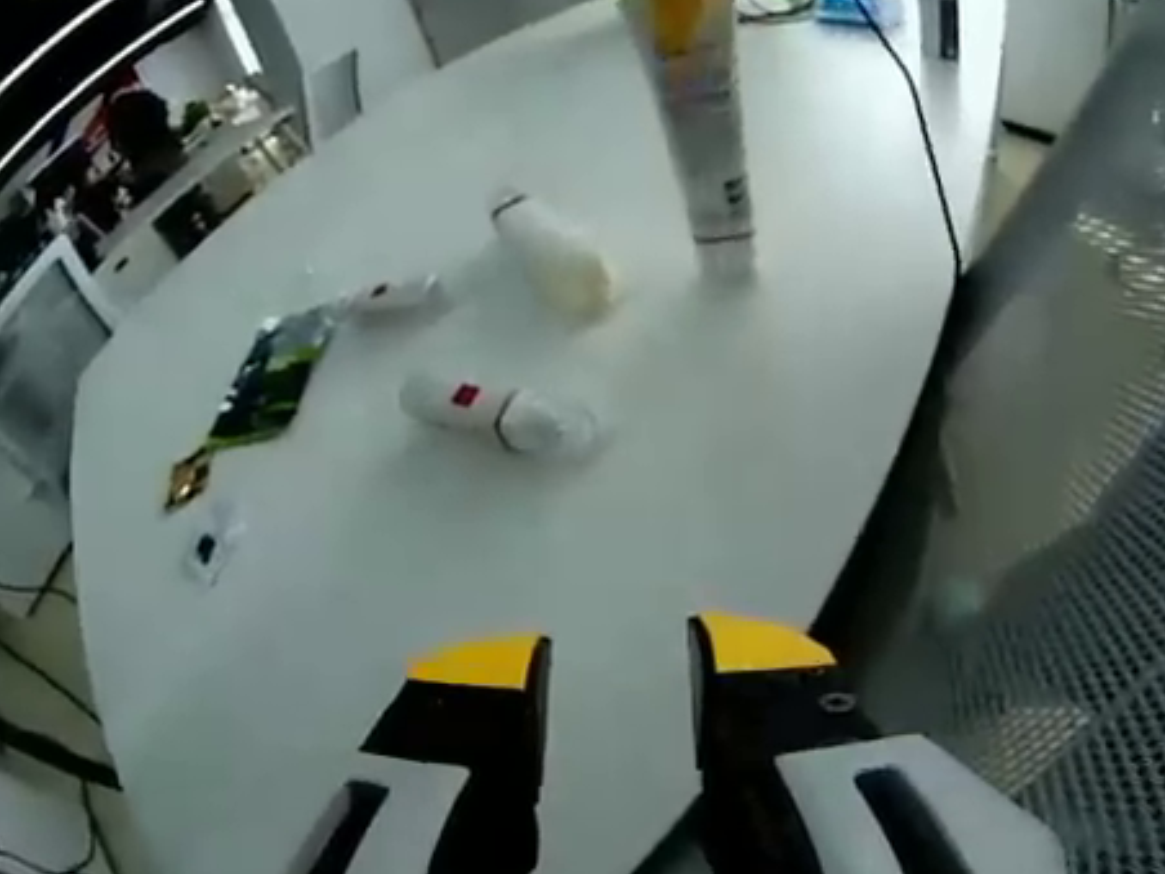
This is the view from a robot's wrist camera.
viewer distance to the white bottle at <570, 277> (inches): 13.6
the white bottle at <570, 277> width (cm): 4.6
